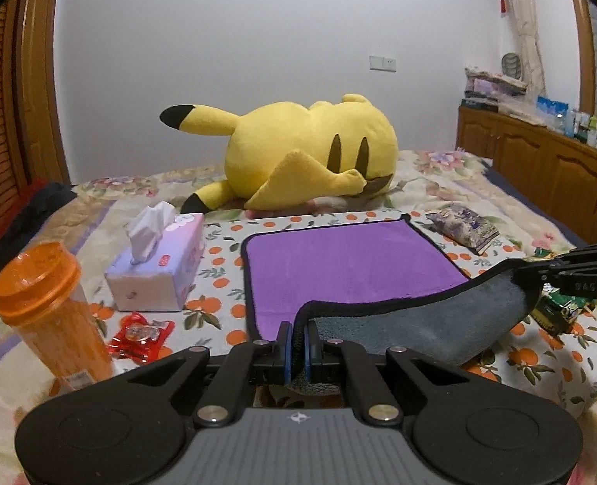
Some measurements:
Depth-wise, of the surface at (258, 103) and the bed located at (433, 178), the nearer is the bed located at (433, 178).
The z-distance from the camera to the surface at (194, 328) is 28 cm.
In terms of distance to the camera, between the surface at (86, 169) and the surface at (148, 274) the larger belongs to the surface at (86, 169).
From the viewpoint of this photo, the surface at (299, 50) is 133 cm away.
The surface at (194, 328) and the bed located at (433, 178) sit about 80 cm from each other.
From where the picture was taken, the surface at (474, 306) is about 22 cm away.
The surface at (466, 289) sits 23 cm from the camera.
